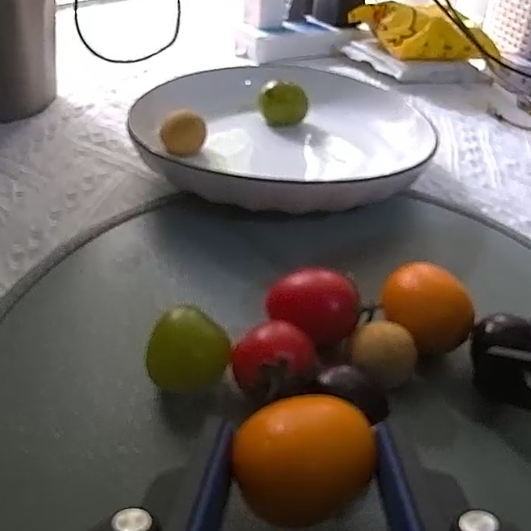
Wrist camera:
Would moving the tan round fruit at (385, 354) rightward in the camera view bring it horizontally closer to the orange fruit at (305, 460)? no
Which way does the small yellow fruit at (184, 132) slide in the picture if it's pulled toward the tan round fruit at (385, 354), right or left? right
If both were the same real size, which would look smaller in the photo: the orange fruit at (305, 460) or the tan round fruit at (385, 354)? the tan round fruit
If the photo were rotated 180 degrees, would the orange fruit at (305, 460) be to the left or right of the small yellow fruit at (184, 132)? left
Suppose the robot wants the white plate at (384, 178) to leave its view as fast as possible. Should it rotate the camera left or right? left
